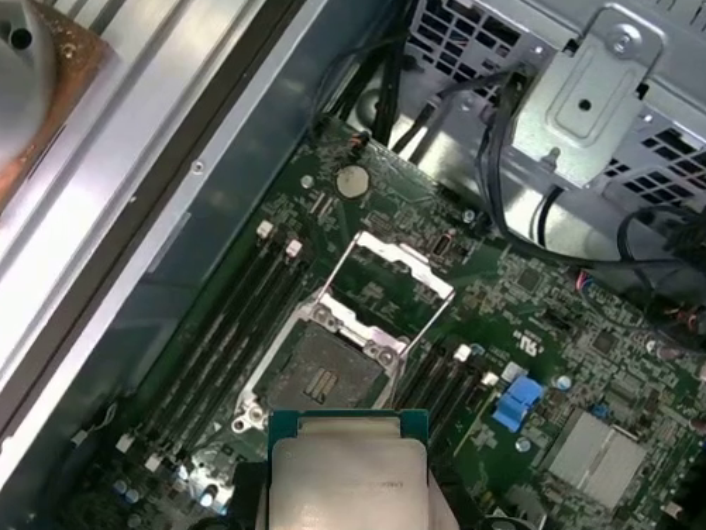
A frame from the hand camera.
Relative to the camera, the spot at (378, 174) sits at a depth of 34.7 centimetres.
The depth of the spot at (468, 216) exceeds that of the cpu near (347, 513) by 19.8 centimetres.
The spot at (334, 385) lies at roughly 33.2 centimetres from the camera.
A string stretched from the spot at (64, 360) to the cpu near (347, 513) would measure 10.8 centimetres.
